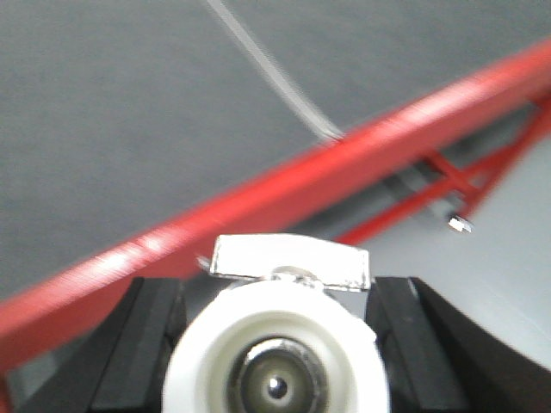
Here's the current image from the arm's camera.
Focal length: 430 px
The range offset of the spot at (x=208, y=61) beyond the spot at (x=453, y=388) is 61.5 cm.
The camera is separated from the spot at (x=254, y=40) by 64.0 cm.
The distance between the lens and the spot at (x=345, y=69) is 60.1 cm.
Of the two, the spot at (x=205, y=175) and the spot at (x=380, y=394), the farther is the spot at (x=205, y=175).
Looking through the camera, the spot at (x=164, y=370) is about 8.7 cm away.
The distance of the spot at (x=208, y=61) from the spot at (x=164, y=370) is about 66.0 cm.
